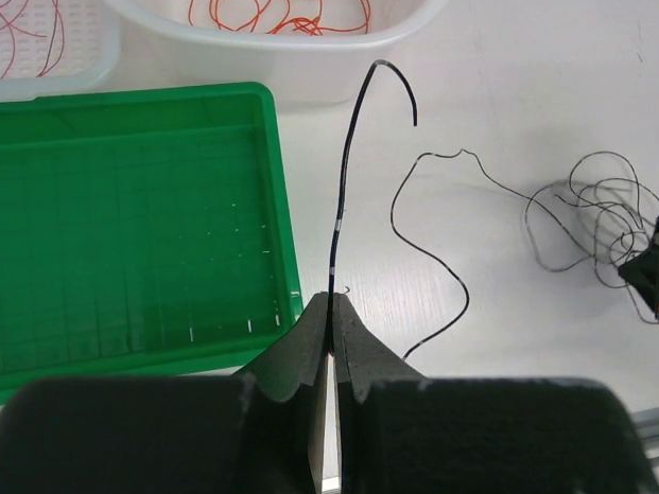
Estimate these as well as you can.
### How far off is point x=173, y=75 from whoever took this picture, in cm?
36.3 cm

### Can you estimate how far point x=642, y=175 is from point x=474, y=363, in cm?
31.6 cm

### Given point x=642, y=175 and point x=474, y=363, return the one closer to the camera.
Point x=474, y=363

